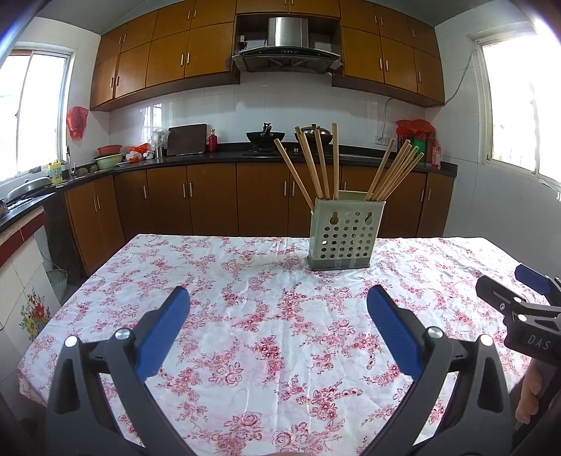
Relative to the camera, the surface at 377,289 sits at a depth of 10.3 cm.
Looking through the camera, the surface at 369,321 is about 26.4 cm away.
Along the camera's viewing axis, the surface at 186,208 is 149.1 cm out.
Along the camera's viewing axis, the surface at 223,142 is 182.7 cm out.
The surface at 194,379 has a depth from the camera of 17.6 cm.
The camera sees the surface at 206,183 at a depth of 142.8 cm.
Seen from the camera, the surface at 434,293 lies at a depth of 30.4 cm.
